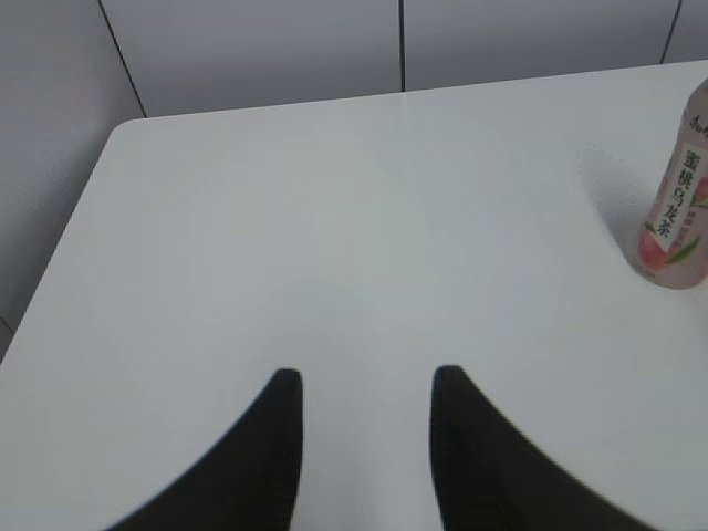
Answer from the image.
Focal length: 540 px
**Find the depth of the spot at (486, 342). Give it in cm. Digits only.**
42.5

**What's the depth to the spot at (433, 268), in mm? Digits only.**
487

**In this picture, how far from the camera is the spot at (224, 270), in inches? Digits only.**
20.1

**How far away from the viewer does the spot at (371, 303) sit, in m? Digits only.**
0.463

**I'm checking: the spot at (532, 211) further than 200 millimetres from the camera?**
Yes

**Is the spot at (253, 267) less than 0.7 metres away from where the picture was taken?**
Yes

